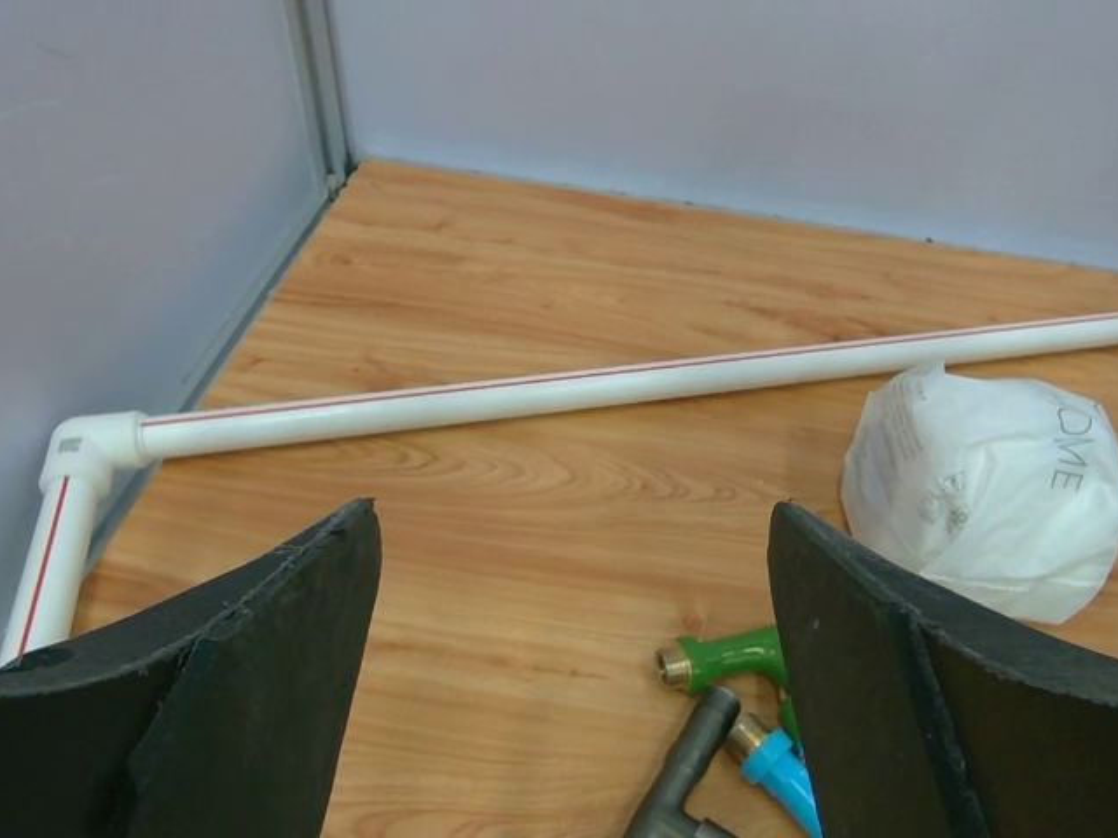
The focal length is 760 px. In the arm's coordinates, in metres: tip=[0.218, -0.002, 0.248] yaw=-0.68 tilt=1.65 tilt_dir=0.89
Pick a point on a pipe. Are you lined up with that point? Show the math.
Pipe: pixel (683, 767)
Where the gripper would land, going straight down: below the picture
Gap right in the picture ≈ 0.064 m
Gap up in the picture ≈ 0.031 m
Picture right, in the arm's axes = (cos(yaw), sin(yaw)) = (cos(-0.68), sin(-0.68)) = (0.778, -0.629)
Picture up, in the arm's axes = (-sin(yaw), cos(yaw)) = (0.629, 0.778)
Move = gap right × picture right + gap up × picture up = 0.064 × (0.778, -0.629) + 0.031 × (0.629, 0.778) = (0.069, -0.016) m
Target = tip + move = (0.218, -0.002) + (0.069, -0.016) = (0.287, -0.018) m
Length of the move = √(0.069² + (-0.016)²) = 0.071 m
Lined up (within 0.02 m)? 0.071 ≥ 0.02, so no
